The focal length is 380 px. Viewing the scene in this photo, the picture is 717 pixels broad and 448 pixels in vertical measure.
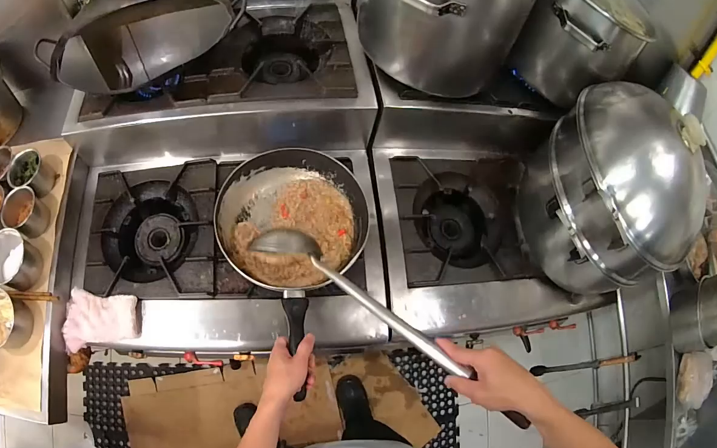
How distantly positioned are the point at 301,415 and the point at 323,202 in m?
0.80

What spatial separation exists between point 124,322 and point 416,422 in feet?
3.71

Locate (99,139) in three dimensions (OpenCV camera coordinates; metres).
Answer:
(-0.615, -0.215, 0.738)

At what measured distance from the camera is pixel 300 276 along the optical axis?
67.9cm

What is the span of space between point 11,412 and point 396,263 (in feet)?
2.87

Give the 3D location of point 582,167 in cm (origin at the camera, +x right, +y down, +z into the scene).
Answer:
(41.8, -10.0, 59.4)

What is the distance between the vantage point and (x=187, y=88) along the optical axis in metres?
0.70

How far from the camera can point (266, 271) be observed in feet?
2.18

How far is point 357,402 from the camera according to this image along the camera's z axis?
1254 millimetres

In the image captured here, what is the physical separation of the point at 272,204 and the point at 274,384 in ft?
1.26

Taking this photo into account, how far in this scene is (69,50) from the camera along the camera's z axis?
2.122 ft

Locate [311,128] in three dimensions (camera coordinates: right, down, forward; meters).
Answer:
(-0.109, -0.231, 0.889)

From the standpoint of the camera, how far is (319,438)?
1142 millimetres

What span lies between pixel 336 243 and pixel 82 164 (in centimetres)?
62.4

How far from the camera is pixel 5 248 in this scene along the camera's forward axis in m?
0.51

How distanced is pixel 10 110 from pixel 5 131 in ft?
0.26

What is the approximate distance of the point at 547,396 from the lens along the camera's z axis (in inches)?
14.48

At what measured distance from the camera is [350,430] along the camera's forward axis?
1162 millimetres
